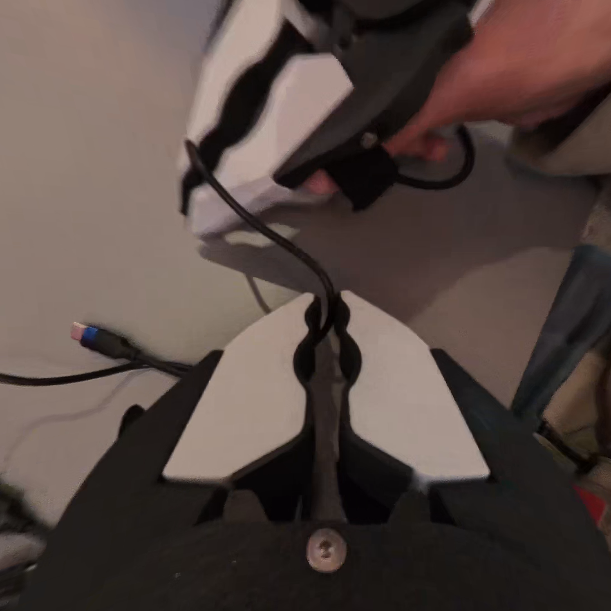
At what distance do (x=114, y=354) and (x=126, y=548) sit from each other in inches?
4.74

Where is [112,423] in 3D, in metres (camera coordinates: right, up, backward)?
(-0.086, -0.054, -0.154)

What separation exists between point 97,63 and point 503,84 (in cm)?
23.0

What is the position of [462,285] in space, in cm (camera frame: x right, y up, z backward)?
(8.7, 1.0, -17.4)

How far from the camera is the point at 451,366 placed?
8.5cm

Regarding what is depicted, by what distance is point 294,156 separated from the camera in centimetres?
11.6

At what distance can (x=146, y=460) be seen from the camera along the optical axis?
0.220ft

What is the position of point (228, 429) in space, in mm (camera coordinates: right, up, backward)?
(-16, -27, -72)

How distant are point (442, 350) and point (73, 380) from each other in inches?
6.25

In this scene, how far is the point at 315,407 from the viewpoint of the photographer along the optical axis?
155 mm

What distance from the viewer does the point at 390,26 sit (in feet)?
0.313

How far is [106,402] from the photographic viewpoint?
0.157m

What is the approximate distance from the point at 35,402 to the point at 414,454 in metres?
0.171

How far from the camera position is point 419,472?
0.060 metres

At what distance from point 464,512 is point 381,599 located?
0.070ft

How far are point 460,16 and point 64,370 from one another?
19.8 cm

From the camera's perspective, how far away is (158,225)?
0.185 m

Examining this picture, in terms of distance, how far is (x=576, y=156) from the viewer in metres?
0.153
